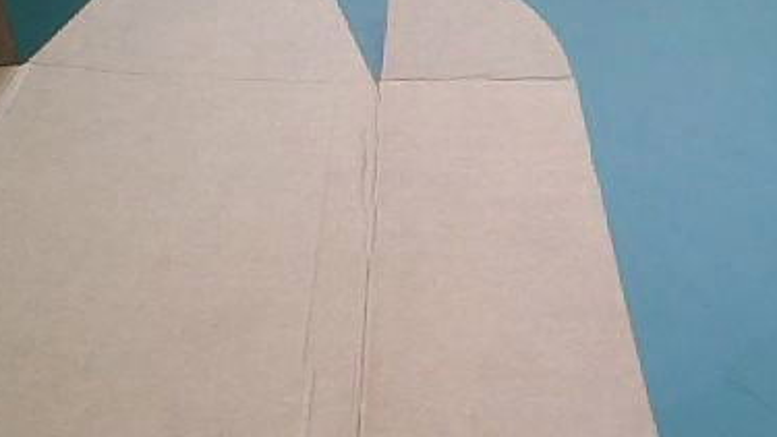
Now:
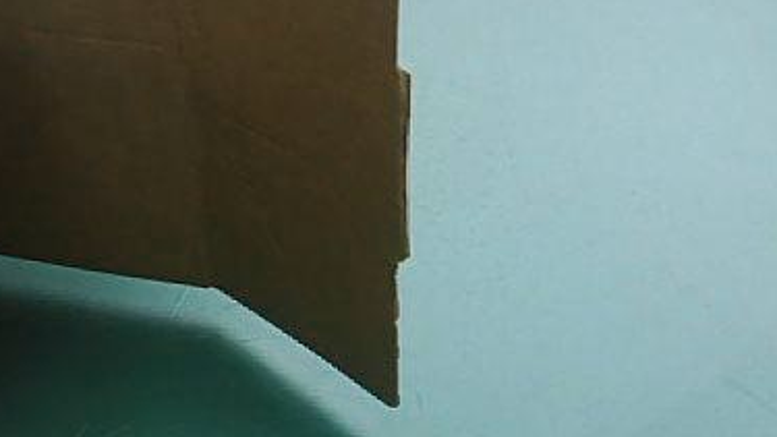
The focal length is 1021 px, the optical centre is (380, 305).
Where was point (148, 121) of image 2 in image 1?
moved
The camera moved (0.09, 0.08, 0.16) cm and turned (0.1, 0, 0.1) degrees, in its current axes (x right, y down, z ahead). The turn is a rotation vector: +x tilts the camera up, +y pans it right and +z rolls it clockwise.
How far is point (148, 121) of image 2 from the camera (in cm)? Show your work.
Same point in image 1: it moved, so can't triangulate
Estimated depth: about 34.1 cm
